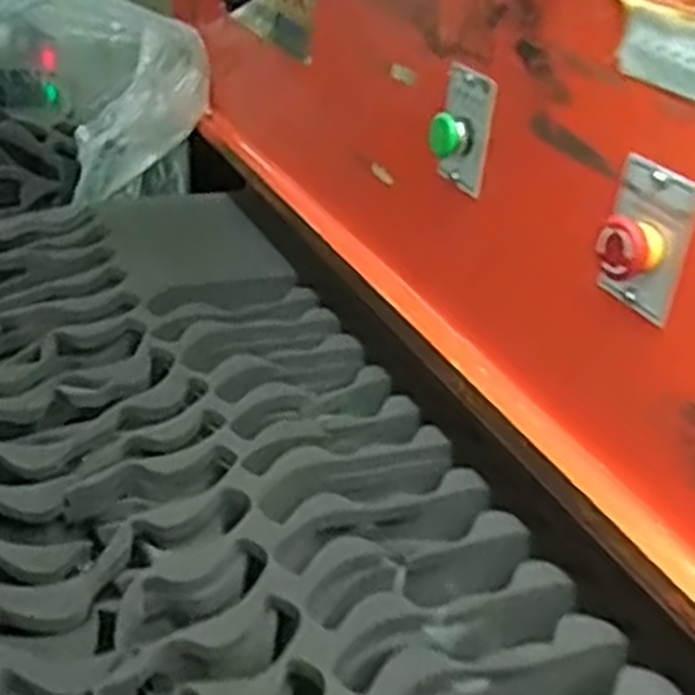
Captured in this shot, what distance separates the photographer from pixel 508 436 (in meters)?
0.702

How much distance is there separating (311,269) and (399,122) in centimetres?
22.3

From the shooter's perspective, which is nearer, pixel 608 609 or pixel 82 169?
pixel 608 609

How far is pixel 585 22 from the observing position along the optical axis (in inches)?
22.95

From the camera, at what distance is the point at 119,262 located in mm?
1020

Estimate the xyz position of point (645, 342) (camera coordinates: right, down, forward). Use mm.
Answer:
(191, -4, 595)

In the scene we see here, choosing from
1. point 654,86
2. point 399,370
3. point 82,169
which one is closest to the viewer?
point 654,86

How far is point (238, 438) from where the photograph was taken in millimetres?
768

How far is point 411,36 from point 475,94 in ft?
0.372

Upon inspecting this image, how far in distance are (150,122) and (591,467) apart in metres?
0.808

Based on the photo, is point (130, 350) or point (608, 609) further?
point (130, 350)

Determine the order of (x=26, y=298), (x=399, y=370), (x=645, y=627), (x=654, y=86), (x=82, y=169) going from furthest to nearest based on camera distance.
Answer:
1. (x=82, y=169)
2. (x=26, y=298)
3. (x=399, y=370)
4. (x=645, y=627)
5. (x=654, y=86)

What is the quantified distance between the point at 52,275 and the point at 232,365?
25.4 cm

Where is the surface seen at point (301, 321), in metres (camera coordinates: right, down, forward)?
(-0.045, -0.026, 0.941)

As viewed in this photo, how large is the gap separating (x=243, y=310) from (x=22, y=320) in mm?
211

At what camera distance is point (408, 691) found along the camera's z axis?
0.564 metres

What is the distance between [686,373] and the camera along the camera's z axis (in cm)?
55.7

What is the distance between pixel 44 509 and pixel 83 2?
2.717 feet

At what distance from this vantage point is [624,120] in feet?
1.900

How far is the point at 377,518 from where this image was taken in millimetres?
712

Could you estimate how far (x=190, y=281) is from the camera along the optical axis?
0.975 metres

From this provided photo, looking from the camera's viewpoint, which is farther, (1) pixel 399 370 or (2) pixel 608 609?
(1) pixel 399 370

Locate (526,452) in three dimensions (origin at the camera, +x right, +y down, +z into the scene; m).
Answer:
(0.131, 0.077, 0.683)
